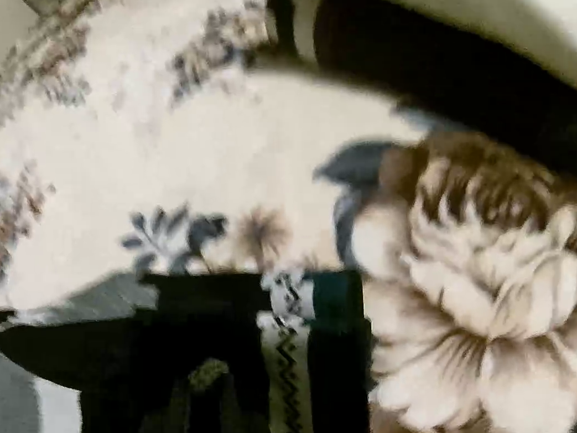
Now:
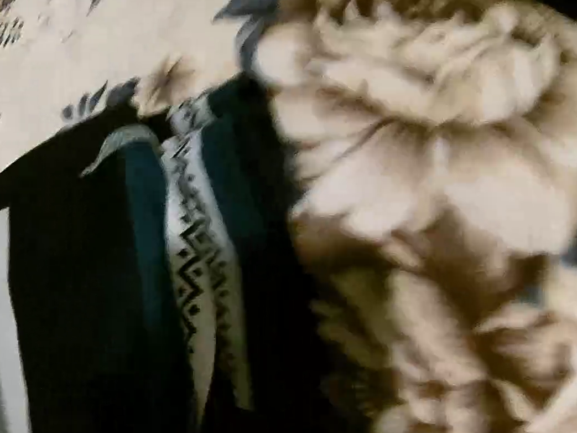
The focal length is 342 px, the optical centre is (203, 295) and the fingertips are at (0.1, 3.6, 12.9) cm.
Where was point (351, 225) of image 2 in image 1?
[406, 418]
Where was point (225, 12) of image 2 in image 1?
[325, 172]
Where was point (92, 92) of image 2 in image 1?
[169, 210]
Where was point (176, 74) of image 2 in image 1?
[268, 229]
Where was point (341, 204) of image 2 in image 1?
[403, 401]
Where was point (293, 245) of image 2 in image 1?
[362, 428]
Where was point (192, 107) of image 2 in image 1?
[294, 291]
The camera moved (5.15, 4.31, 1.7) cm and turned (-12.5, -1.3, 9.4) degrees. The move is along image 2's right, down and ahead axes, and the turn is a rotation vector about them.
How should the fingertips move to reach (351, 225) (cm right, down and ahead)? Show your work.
Match in image 1: (406, 418)
Lens distortion: too large to triangulate
Depth by eye ≈ 13.5 cm
Right of the camera ≈ 6.4 cm
Down from the camera ≈ -3.0 cm
From the fingertips = (right, down, depth) − fingertips = (6.4, -3.0, 13.5) − (0.1, 3.6, 12.9) = (6.3, -6.6, 0.6) cm
Between the fingers? no
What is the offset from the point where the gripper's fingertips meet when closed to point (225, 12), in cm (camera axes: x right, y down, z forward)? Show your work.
Match in image 1: (325, 172)
Lens distortion: noticeable, but triangulation still works here
Without the rotation = (325, 172) rotated by (12.5, 1.3, -9.4) degrees = (318, 55)
Disparity in x = 318 − 225 = 93 px
Pixels from centre = 318 − 203 = 115 px
Depth = (focal length × move right − pixels from centre × move ahead) ÷ disparity = (342 × 5.15 − 115 × 1.7) ÷ 93 = (1761.3 − 195.5) ÷ 93 = 1565.8 ÷ 93 = 16.8 cm
Right of the camera ≈ 1.5 cm
Down from the camera ≈ -18.7 cm
From the fingertips = (right, down, depth) − fingertips = (1.5, -18.7, 16.8) − (0.1, 3.6, 12.9) = (1.4, -22.3, 3.9) cm
Between the fingers? no
